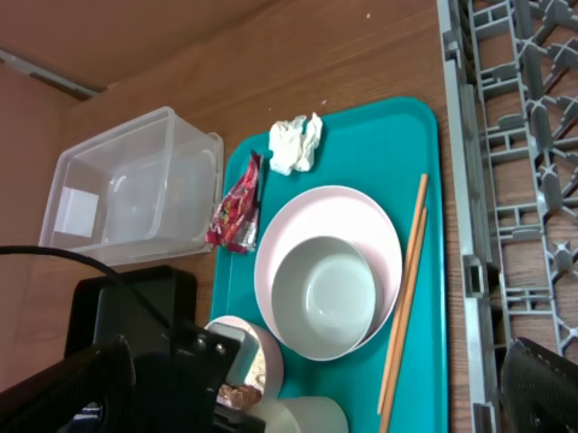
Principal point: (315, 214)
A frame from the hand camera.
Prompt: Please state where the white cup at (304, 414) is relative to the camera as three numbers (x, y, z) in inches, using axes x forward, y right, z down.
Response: (13.2, -0.4, 6.8)

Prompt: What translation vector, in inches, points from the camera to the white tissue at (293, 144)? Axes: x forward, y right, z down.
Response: (18.7, -1.1, -3.3)

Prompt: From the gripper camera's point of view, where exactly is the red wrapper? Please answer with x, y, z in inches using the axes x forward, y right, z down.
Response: (19.6, -4.2, 0.9)

